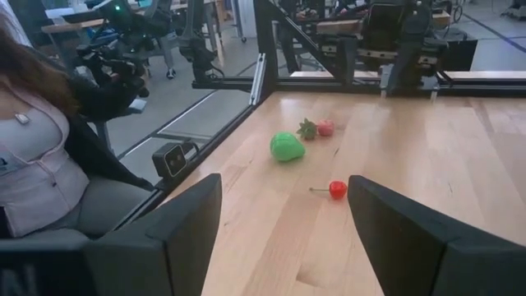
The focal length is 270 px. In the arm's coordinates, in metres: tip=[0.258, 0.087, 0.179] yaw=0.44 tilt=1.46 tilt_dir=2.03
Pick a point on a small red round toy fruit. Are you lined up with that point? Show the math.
Small red round toy fruit: pixel (325, 124)
Going straight down, the gripper lands: below the image
Error right in the image ≈ 0.098 m
Error up in the image ≈ 0.397 m
Image right, in the arm's axes = (cos(yaw), sin(yaw)) = (cos(0.44), sin(0.44)) = (0.905, 0.426)
Image up, in the arm's axes = (-sin(yaw), cos(yaw)) = (-0.426, 0.905)
Move = error right × image right + error up × image up = 0.098 × (0.905, 0.426) + 0.397 × (-0.426, 0.905) = (-0.080, 0.401) m
Goal = tip + move = (0.258, 0.087) + (-0.080, 0.401) = (0.178, 0.488) m
Distance to move = √((-0.080)² + 0.401²) = 0.409 m
Lined up (within 0.02 m)? 0.409 ≥ 0.02, so no
